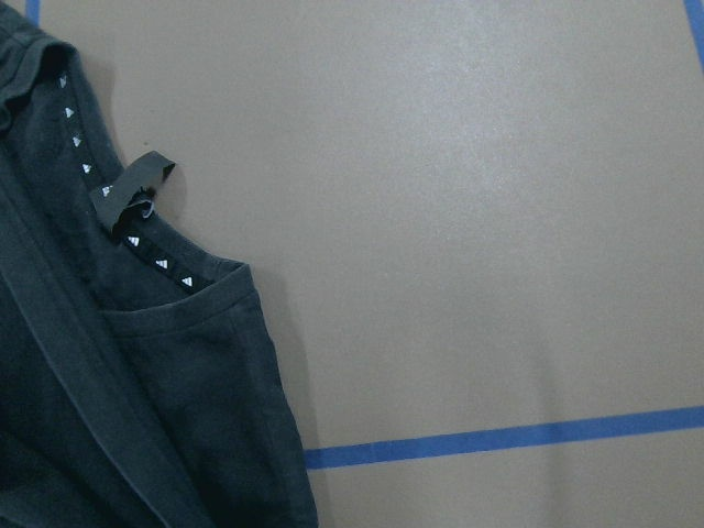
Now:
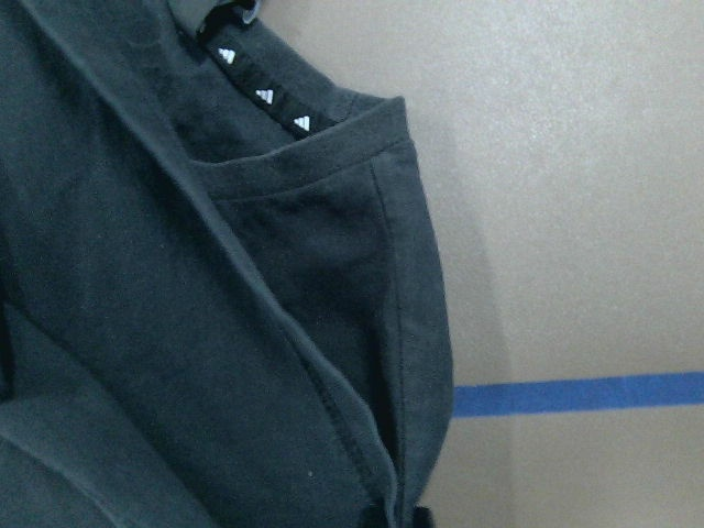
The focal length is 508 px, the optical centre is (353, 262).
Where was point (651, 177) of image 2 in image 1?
[402, 305]
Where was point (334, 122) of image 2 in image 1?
[207, 282]
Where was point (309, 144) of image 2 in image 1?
[190, 301]
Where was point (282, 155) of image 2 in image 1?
[174, 308]
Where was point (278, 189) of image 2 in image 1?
[171, 324]
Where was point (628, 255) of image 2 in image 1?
[389, 355]
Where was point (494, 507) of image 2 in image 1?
out of view
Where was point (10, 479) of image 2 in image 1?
out of view
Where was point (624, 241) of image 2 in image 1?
[387, 346]
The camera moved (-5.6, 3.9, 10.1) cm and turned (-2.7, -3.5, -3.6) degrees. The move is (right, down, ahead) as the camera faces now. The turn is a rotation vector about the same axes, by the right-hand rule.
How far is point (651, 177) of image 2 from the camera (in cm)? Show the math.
Same point in image 1: (402, 305)
Lens distortion: small
Without the rotation = (402, 305) rotated by (2.7, 3.5, 3.6) degrees = (431, 285)
Shift in x = 431 - 651 = -220 px
Pixels from centre = 431 - 353 = 78 px
Depth = (focal length * move right - pixels from centre * move ahead) / shift = (508 * (-5.6) - 78 * 10.1) / (-220) = (-2844.8 - 787.8) / (-220) = -3632.6 / (-220) = 16.5 cm
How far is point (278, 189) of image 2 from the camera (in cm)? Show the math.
Same point in image 1: (171, 324)
Lens distortion: small
Without the rotation = (171, 324) rotated by (2.7, 3.5, 3.6) degrees = (203, 289)
Shift in y = 289 - 189 = 100 px
Pixels from centre = 289 - 262 = 27 px
Depth = (focal length * move down - pixels from centre * move ahead) / shift = (508 * 3.9 - 27 * 10.1) / 100 = (1981.2 - 272.7) / 100 = 1708.5 / 100 = 17.1 cm
